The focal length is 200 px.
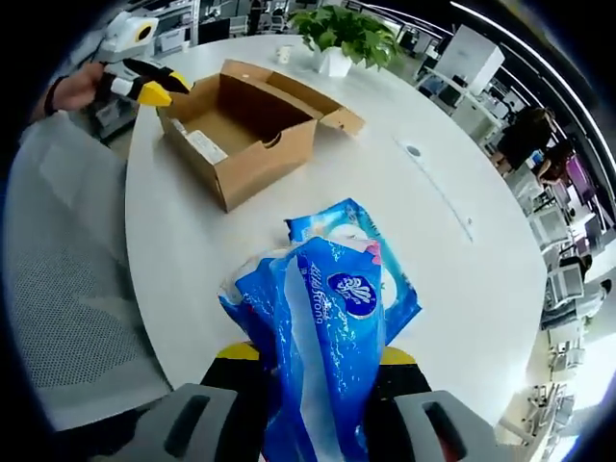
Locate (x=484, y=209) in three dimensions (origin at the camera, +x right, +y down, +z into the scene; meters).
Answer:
(0.461, -0.107, 0.411)

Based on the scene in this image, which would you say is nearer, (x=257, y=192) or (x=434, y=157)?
(x=257, y=192)

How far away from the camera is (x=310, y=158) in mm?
323

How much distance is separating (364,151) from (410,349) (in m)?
0.36

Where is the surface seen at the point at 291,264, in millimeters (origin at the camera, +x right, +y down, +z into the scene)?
(-10, 6, 80)

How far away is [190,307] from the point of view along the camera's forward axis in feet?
0.65

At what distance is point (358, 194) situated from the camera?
313 mm

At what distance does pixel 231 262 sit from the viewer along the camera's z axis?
0.23 metres

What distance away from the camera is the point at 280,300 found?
0.237 ft

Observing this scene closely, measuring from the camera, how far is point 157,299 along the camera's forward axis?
0.19 meters

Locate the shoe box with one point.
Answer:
[246,144]

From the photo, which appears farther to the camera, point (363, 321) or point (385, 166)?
point (385, 166)

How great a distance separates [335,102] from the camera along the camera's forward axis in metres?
0.34

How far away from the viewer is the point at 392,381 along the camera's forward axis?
6.3 cm

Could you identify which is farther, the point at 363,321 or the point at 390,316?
the point at 390,316

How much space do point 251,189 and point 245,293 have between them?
0.20 m

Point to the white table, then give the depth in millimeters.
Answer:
(462, 289), 290 millimeters

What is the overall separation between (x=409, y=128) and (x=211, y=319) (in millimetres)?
632

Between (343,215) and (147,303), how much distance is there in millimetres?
273
